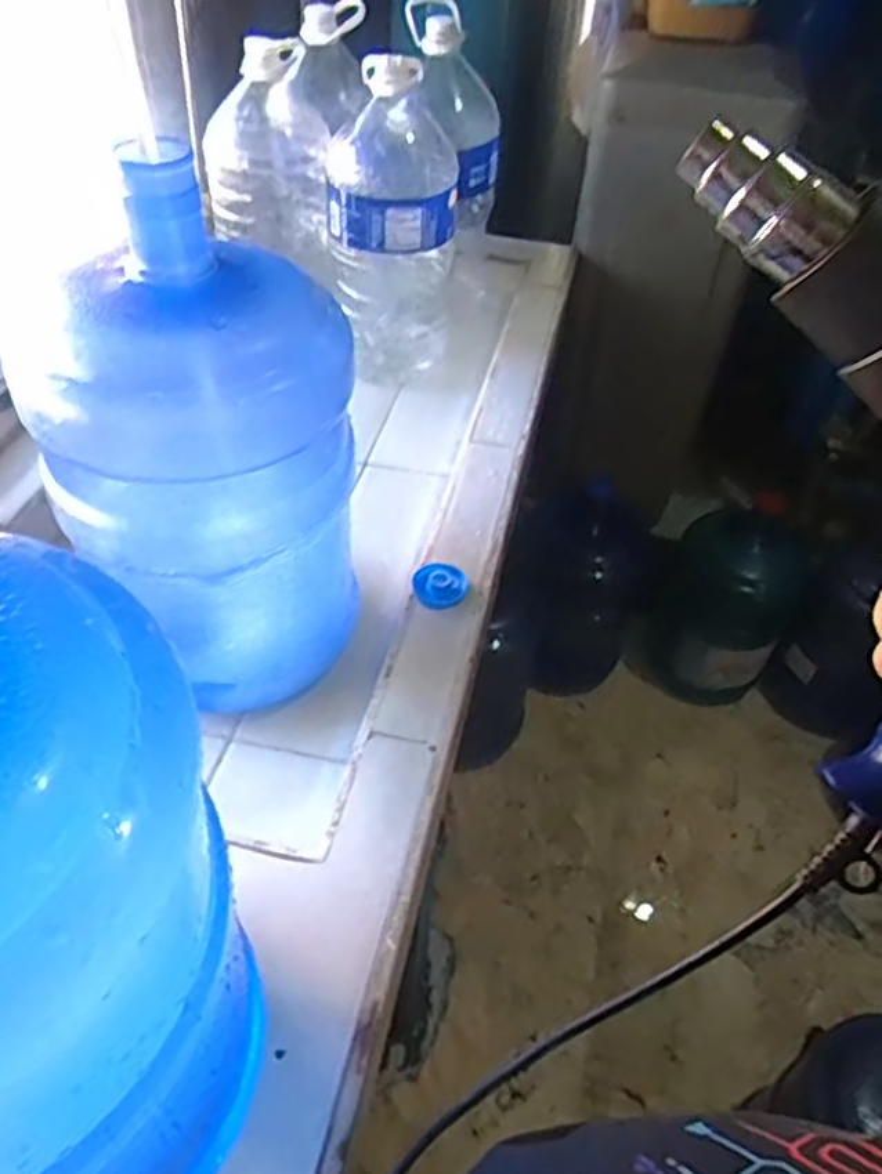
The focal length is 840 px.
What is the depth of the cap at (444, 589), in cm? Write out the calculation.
Edge pixels: (411, 586), (469, 586)
True size ≈ 5.9 cm
Size in pixels = 469 - 411 = 58 px
Distance = focal length · true size / size in pixels = 840 · 5.9 / 58 = 85.4 cm
